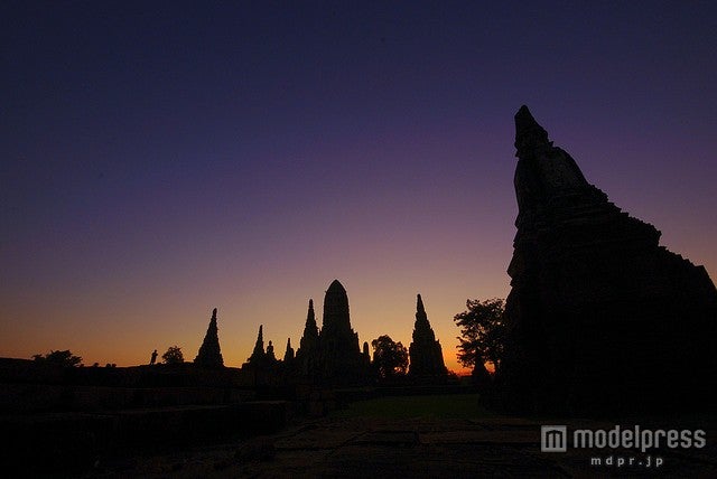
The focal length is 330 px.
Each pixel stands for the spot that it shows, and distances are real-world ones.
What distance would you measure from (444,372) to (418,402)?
19836 millimetres

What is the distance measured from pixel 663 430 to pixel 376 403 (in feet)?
42.1

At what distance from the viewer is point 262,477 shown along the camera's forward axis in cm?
251

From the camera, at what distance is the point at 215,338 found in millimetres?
32938

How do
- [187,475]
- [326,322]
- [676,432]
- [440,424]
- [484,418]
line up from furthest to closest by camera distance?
[326,322] > [484,418] > [440,424] > [676,432] > [187,475]

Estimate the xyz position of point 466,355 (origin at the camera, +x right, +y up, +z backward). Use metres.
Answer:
(11.10, -11.91, -33.69)

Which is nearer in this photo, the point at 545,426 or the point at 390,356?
the point at 545,426

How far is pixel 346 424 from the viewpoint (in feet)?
19.9

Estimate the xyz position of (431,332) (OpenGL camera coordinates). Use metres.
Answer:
(7.67, -9.78, -34.28)

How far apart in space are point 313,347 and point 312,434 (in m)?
34.1

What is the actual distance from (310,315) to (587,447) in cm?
4096

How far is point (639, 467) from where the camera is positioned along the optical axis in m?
2.59

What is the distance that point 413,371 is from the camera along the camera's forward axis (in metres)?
31.4

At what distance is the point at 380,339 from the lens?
5766 cm

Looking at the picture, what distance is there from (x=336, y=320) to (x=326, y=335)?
1.59 metres

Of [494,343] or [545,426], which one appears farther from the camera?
[494,343]

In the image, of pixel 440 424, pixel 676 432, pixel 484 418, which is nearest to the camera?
pixel 676 432

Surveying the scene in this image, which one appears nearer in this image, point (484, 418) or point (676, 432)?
point (676, 432)

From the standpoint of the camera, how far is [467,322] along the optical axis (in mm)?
34188

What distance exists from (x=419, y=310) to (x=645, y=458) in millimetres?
34367

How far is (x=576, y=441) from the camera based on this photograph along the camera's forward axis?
12.0ft

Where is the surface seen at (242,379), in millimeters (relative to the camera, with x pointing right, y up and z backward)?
(-2558, -3102, -7238)

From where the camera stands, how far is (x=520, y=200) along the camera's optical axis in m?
12.9
